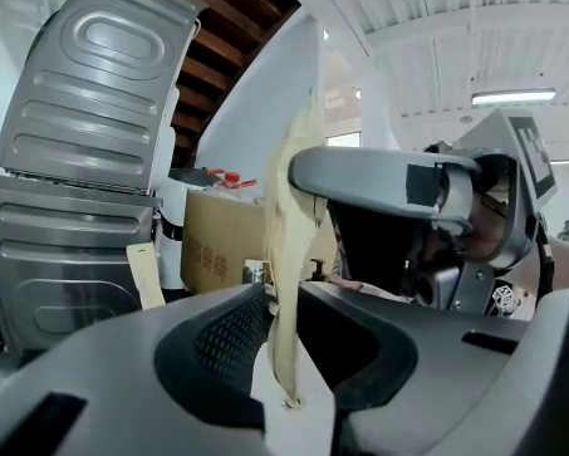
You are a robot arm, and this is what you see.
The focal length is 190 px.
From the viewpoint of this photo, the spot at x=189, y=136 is 1.94 m away.
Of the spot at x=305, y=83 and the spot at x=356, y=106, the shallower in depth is the spot at x=305, y=83.
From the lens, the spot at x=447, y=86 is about 1.65 m away.
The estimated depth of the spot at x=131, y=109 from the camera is 0.40 m.
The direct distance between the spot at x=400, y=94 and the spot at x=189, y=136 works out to 3.04 m.
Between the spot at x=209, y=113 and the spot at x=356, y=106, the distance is 2.59 m.
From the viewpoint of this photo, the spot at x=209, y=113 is 1.68 m away.
